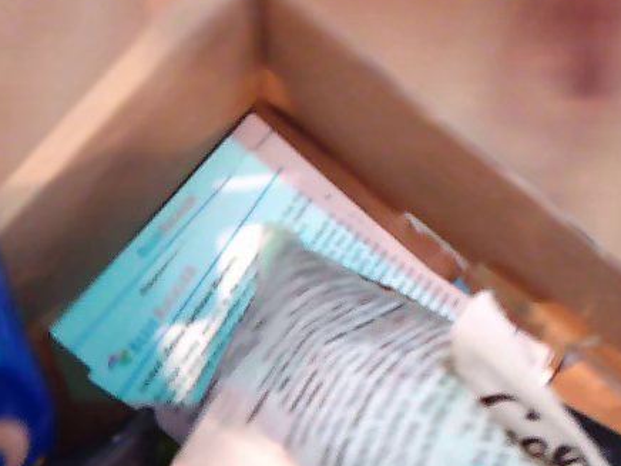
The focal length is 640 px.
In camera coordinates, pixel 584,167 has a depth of 186 mm.
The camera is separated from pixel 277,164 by 177 mm.
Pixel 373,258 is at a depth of 173 mm.
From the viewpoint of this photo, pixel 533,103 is 188 mm away.
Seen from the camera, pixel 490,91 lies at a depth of 188 mm.
